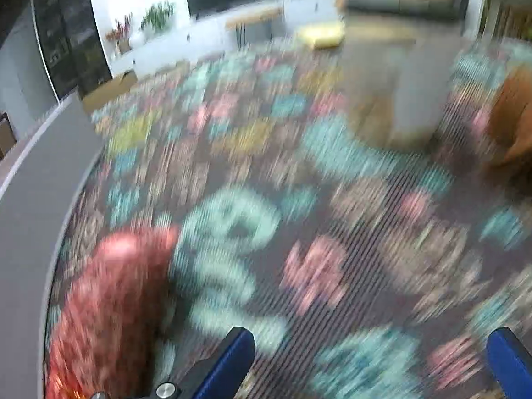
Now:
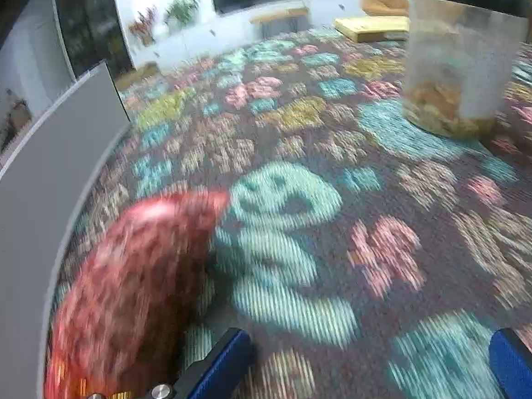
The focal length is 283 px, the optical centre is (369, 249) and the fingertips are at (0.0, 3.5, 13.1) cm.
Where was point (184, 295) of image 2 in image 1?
[149, 316]
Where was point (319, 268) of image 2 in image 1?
[259, 286]
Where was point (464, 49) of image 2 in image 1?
[395, 66]
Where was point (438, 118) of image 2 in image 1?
[380, 129]
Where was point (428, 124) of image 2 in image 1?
[370, 136]
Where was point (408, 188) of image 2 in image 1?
[343, 205]
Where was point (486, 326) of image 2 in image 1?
[404, 335]
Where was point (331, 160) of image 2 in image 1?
[275, 181]
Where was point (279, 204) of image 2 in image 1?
[227, 230]
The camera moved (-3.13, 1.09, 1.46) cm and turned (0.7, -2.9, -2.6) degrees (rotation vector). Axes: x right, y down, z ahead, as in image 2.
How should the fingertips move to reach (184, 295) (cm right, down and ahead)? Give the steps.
In image 1: (149, 316)
Lens distortion: too large to triangulate
Depth ≈ 10.7 cm
Right of the camera ≈ -8.3 cm
Down from the camera ≈ 2.1 cm
From the fingertips = (right, down, depth) − fingertips = (-8.3, 2.1, 10.7) − (0.0, 3.5, 13.1) = (-8.3, -1.4, -2.4) cm
Would closing now pinch that exact spot? no
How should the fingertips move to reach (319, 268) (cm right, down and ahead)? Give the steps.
In image 1: (259, 286)
Lens distortion: too large to triangulate
Depth ≈ 13.7 cm
Right of the camera = (x − centre x) × depth ÷ focal length = (319 − 369) × 13.7 ÷ 283 = -2.4 cm
Down from the camera = (y − centre y) × depth ÷ focal length = (268 − 249) × 13.7 ÷ 283 = 0.9 cm
From the fingertips = (right, down, depth) − fingertips = (-2.4, 0.9, 13.7) − (0.0, 3.5, 13.1) = (-2.4, -2.6, 0.6) cm
Would closing now pinch that exact spot? no
